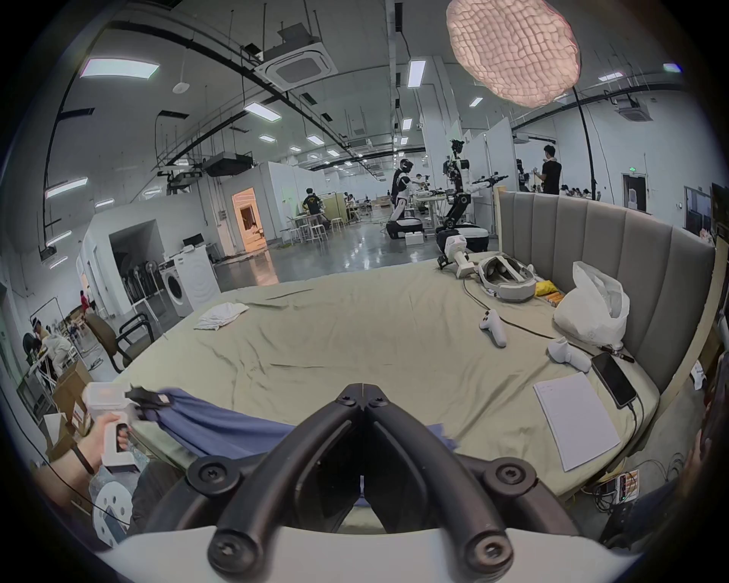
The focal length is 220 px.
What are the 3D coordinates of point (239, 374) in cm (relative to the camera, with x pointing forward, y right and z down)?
(54.2, -37.2, 24.7)

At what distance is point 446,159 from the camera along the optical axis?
16.392ft

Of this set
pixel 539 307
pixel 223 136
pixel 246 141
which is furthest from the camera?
pixel 246 141

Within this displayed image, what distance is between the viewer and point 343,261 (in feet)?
11.325

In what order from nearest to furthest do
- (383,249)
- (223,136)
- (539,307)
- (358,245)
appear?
(539,307) < (383,249) < (358,245) < (223,136)

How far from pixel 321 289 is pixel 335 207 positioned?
6.756m

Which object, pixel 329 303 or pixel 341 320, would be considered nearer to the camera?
pixel 341 320

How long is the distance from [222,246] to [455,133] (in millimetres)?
7862

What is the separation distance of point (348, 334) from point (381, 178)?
7.828 meters

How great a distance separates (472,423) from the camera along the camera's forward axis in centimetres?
31.6

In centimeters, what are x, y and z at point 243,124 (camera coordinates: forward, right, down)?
(552.9, -449.1, -617.4)

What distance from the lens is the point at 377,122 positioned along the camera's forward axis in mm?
6741

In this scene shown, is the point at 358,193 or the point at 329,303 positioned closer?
the point at 329,303

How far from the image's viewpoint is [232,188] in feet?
21.071

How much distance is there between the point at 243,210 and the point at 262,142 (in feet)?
9.501

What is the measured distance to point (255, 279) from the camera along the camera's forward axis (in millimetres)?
3557

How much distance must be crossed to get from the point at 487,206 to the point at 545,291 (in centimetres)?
334.9

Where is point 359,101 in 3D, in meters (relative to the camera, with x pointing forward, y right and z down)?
(5.991, -0.189, -7.105)

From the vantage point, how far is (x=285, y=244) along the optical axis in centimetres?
657.7

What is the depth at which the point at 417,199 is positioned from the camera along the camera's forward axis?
12.222 ft

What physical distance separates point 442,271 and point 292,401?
0.865 meters

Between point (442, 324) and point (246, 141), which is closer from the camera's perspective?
point (442, 324)

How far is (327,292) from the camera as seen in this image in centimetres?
99.9
